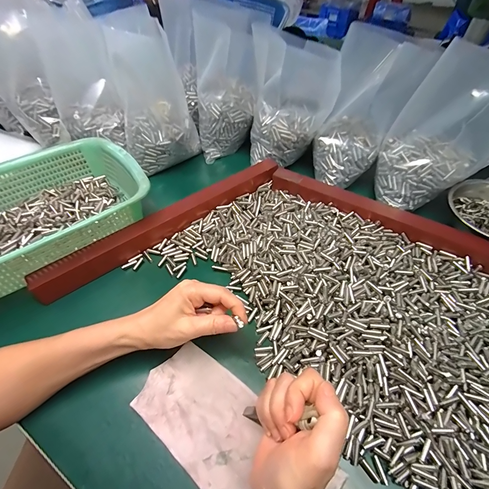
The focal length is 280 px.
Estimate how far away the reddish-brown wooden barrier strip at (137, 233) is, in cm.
42.3
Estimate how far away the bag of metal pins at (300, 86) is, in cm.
47.6
